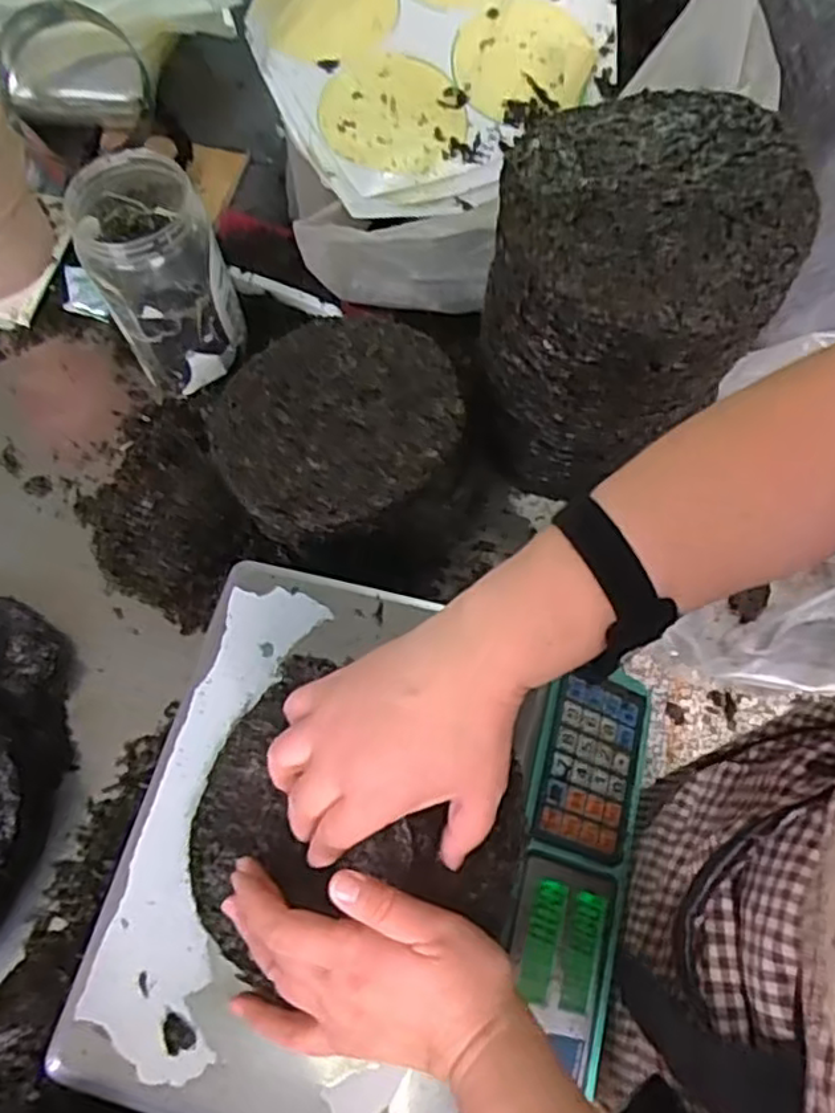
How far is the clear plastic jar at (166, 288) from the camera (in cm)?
78.6
